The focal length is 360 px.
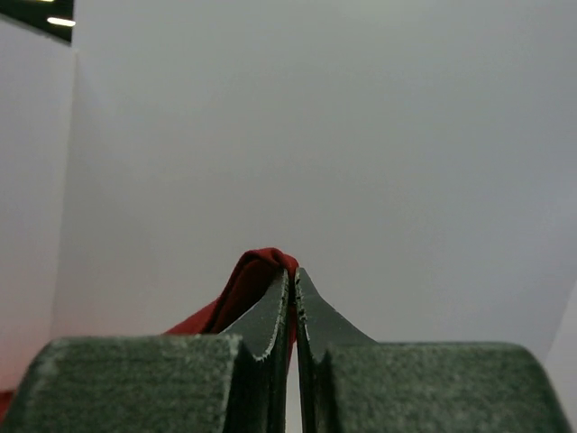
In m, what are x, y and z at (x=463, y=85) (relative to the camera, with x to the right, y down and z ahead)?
(0.308, -0.251, 0.645)

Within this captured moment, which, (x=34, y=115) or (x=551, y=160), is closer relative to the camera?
(x=551, y=160)

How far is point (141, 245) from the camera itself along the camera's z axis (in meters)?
0.880

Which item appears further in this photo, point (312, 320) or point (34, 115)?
point (34, 115)

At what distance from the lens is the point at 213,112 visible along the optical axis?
0.774 meters

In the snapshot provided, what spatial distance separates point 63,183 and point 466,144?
3.113 feet

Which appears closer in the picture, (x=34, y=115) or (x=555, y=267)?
(x=555, y=267)

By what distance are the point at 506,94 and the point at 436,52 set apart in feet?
0.476

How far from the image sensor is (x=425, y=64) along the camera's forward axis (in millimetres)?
656

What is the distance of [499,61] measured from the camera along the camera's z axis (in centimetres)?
62.4

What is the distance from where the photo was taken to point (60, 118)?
2.768ft

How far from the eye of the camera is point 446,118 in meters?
0.661

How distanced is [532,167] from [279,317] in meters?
0.708

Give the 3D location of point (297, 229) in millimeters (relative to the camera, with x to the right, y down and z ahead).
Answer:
(5, 16, 773)

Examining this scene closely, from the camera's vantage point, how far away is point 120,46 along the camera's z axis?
31.46 inches

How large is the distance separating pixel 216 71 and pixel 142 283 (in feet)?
1.791

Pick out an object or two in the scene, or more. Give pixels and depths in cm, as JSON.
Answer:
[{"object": "cloth", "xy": [257, 275], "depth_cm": 14.6}]

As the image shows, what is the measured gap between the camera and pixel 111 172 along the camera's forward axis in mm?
864
